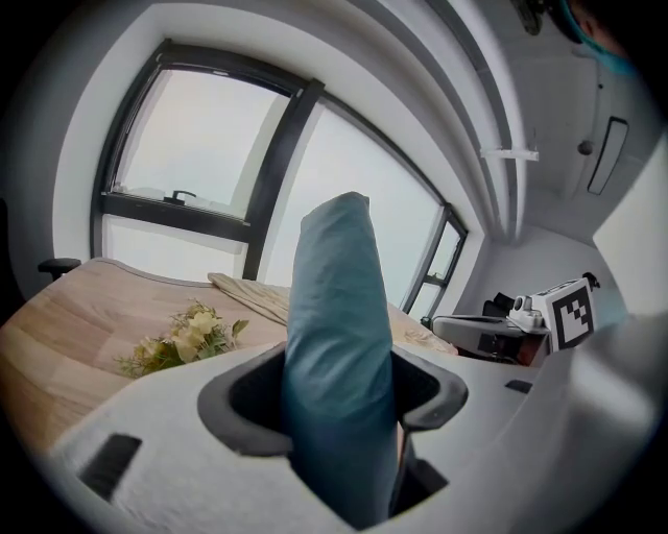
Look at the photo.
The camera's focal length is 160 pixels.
Less than 40 cm between the lens and the spot at (320, 187)? (Y/N) -> N
Give me the depth of the spot at (384, 197). -> 113.2 cm or so.
So how far is the spot at (457, 174) from the spot at (428, 191)? -> My estimate is 38.1 cm.
Please estimate how far the spot at (438, 319) lies from the spot at (320, 187). -> Approximately 92.2 cm.
How far is the spot at (466, 217) from me, looking through this camera? -> Close to 156.2 cm.
